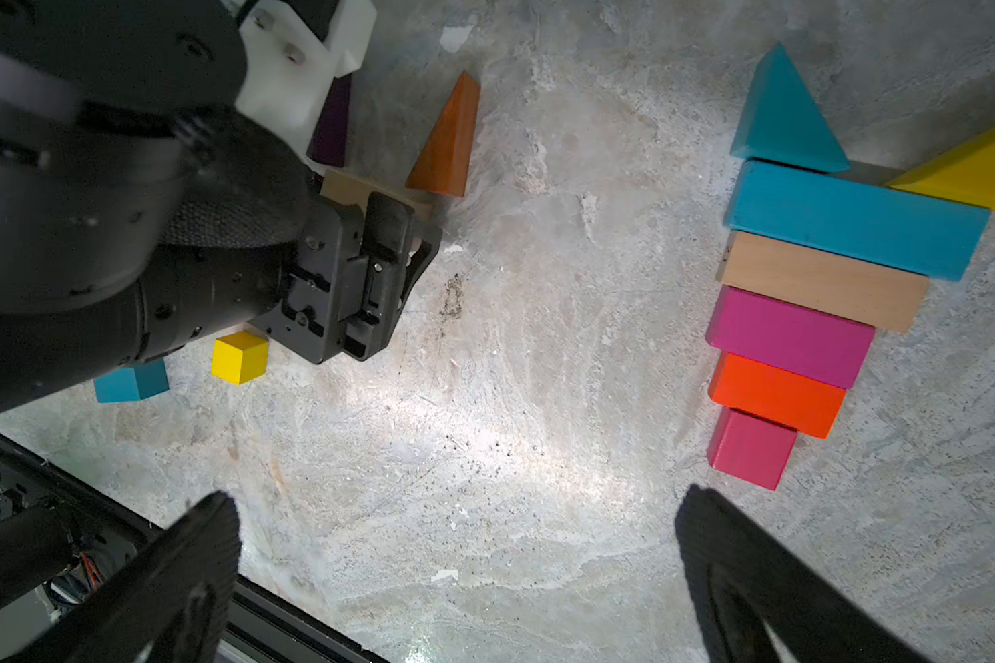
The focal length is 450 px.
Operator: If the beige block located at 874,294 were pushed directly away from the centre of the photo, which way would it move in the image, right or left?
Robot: Right
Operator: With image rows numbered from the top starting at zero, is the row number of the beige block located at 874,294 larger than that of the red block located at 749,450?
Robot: No
